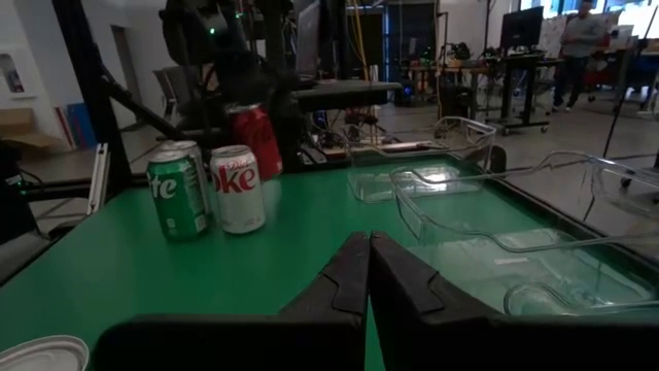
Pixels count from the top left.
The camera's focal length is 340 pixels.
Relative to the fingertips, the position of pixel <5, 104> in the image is higher.
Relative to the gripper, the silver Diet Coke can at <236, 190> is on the left.
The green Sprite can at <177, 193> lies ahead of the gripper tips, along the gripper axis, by 32.8 centimeters.
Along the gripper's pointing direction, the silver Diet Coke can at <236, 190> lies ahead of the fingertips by 33.2 centimeters.
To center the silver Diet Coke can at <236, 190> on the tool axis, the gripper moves 14.3 centimeters left and 10.7 centimeters down.
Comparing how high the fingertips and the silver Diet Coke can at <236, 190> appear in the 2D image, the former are lower.
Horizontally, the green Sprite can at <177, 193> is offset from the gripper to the left.
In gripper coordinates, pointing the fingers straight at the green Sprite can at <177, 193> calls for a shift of 22.3 centimeters left and 11.0 centimeters down.
